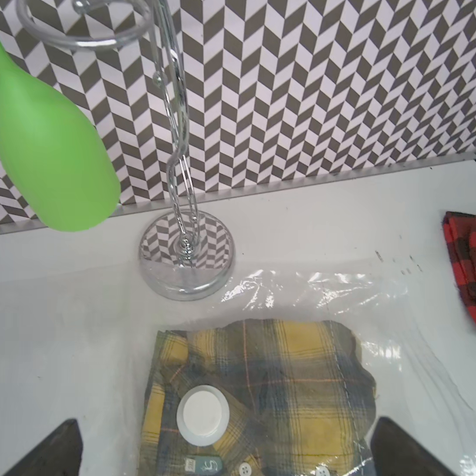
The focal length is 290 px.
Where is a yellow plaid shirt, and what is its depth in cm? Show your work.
Position in the image: (286, 371)
Edge pixels: (145, 411), (374, 409)
Apparent span = √((374 - 145)² + (411 - 409)²) = 229 px
Physical span ≈ 22.5 cm
Depth = focal length × physical span / apparent span = 290 × 22.5 / 229 = 28.5 cm
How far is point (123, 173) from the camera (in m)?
0.461
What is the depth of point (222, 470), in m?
0.276
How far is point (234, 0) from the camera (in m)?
0.321
